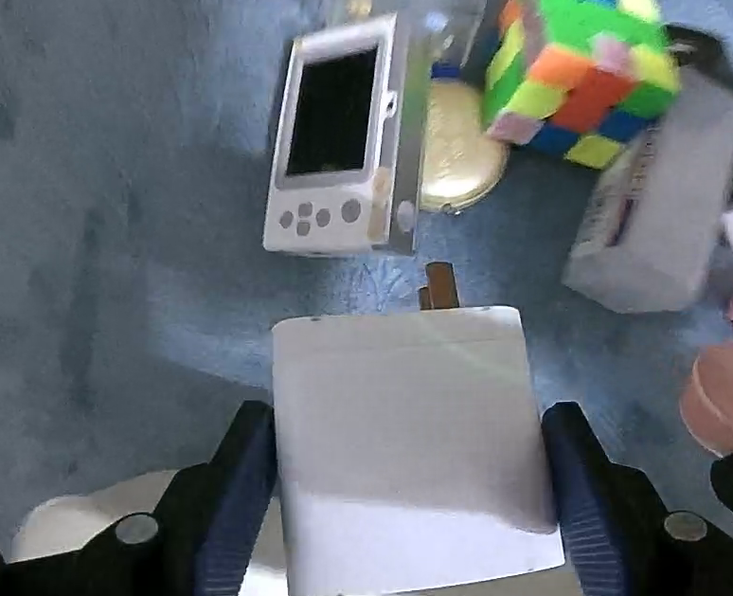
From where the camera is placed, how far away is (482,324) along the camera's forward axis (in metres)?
0.116

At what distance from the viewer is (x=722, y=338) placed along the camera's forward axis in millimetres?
245

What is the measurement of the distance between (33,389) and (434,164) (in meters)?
0.207

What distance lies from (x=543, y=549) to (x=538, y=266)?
0.163 metres

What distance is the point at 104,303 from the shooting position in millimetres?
240

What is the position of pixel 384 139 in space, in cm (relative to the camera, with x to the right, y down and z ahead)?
(0.6, -5.8, 20.8)

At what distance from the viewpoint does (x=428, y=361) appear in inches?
4.46

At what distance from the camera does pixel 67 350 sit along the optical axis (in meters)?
0.238

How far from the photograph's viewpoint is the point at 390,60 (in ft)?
0.691

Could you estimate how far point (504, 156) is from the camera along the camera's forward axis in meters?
0.235

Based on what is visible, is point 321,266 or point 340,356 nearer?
point 340,356

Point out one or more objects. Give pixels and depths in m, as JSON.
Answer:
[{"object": "cube", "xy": [581, 69], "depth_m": 0.188}, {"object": "white console", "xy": [334, 135], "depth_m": 0.221}, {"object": "white charger", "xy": [405, 439], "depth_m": 0.107}, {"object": "gold tin", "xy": [462, 154], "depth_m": 0.232}, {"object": "blue table", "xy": [102, 164], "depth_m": 0.242}]

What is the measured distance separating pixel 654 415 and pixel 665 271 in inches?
3.44

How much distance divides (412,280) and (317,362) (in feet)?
0.441

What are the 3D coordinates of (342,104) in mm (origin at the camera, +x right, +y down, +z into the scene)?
(-10, -75, 220)

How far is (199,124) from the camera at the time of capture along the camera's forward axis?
24.4 cm

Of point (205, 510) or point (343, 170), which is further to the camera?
point (343, 170)

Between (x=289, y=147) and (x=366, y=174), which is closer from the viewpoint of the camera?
(x=366, y=174)
